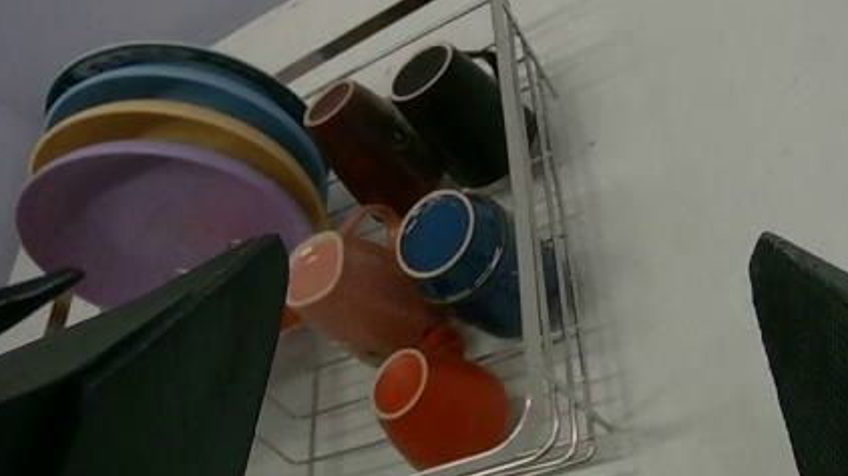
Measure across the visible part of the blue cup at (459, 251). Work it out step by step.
Physical size ≈ 6.7 cm
Edge pixels: (459, 191), (459, 316)
Apparent size = 316 − 191 = 125 px
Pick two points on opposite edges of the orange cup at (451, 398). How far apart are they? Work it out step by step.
Physical size ≈ 7.0 cm
Edge pixels: (380, 422), (502, 381)
Apparent size = √((502 − 380)² + (422 − 381)²) = 129 px
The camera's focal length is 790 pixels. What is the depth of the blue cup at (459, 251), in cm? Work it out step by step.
Depth = focal length × physical size ÷ apparent size = 790 × 6.7 ÷ 125 = 42.3 cm
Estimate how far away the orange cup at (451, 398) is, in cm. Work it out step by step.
Depth = focal length × physical size ÷ apparent size = 790 × 7.0 ÷ 129 = 42.9 cm
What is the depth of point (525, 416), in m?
0.33
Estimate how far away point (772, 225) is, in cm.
42.5
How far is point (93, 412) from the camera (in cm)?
8.4
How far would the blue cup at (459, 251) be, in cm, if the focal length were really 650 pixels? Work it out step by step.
Depth = focal length × physical size ÷ apparent size = 650 × 6.7 ÷ 125 = 34.8 cm
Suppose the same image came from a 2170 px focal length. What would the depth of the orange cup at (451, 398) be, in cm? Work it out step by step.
Depth = focal length × physical size ÷ apparent size = 2170 × 7.0 ÷ 129 = 117.8 cm
